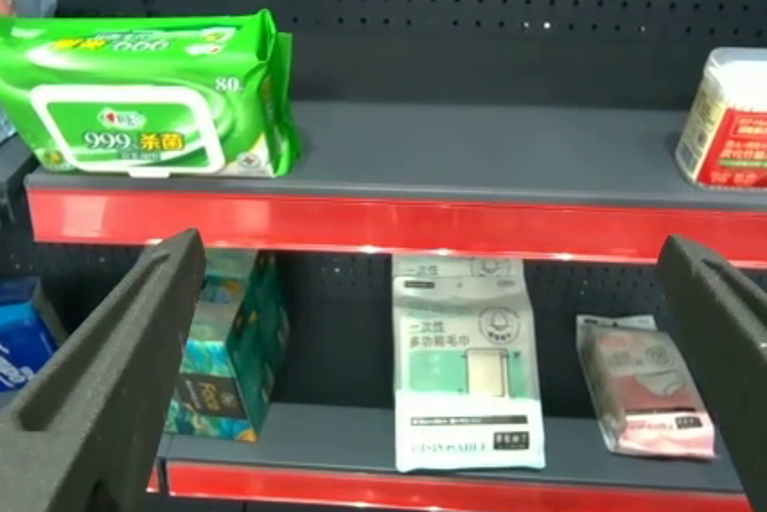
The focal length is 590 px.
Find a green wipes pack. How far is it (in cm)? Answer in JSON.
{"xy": [146, 97], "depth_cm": 37.0}
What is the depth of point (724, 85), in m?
0.393
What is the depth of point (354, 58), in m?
0.600
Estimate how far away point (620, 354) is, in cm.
78.0
